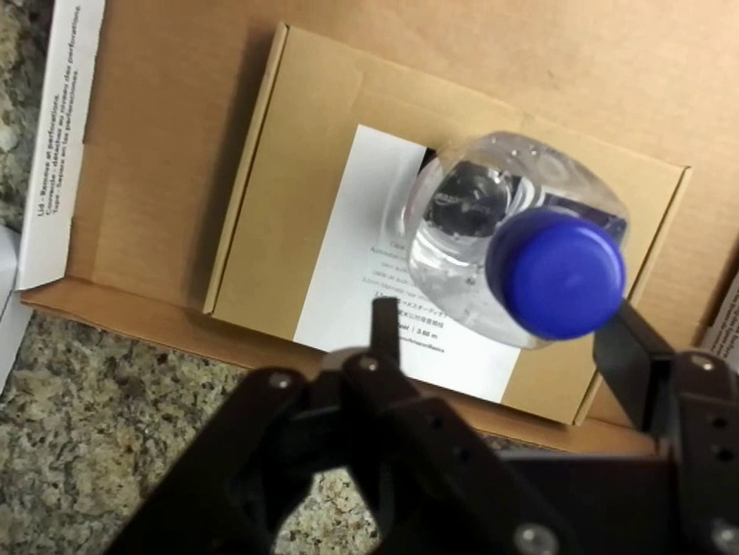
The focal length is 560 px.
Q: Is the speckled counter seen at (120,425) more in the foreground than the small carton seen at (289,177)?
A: no
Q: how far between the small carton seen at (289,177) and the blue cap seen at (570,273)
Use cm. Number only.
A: 19.8
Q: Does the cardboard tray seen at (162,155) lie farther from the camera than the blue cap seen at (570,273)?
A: yes
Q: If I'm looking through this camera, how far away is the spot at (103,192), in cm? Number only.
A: 33.7
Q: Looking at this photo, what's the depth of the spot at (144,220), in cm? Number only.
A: 34.0
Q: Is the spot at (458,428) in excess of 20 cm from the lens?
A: no
